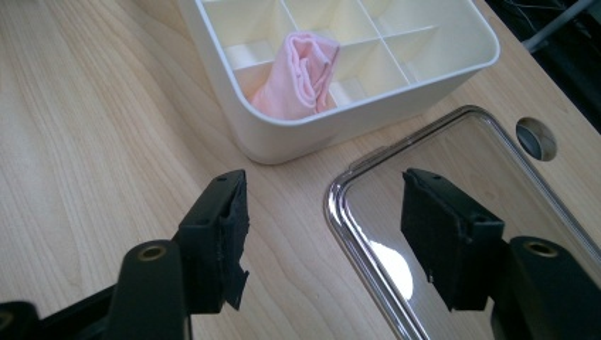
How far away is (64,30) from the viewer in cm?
22.9

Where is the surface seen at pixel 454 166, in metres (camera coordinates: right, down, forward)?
(0.135, -0.003, 0.269)

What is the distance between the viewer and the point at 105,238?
0.618 ft

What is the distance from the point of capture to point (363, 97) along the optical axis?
10.62 inches

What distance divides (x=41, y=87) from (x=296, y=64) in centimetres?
17.8

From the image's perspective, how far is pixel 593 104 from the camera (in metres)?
1.341

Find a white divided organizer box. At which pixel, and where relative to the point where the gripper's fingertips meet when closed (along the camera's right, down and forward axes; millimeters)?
[284,138], offset (-18, -25, 65)

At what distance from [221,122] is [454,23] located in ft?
0.652

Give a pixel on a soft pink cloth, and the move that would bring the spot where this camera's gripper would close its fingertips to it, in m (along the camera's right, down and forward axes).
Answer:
(298,78), offset (-0.010, -0.061, 0.072)

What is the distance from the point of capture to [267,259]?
207mm

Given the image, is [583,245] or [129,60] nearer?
[129,60]

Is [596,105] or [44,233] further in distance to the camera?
[596,105]

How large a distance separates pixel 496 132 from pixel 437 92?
0.366 feet

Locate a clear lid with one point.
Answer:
(455,150)

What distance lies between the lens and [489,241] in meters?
0.068

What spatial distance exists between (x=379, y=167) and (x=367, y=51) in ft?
0.305

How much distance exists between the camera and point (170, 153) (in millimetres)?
216

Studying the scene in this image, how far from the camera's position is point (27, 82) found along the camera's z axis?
0.209 m

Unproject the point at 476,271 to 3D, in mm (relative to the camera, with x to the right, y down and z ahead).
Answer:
(40, 23, 70)

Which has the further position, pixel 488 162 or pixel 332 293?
pixel 488 162
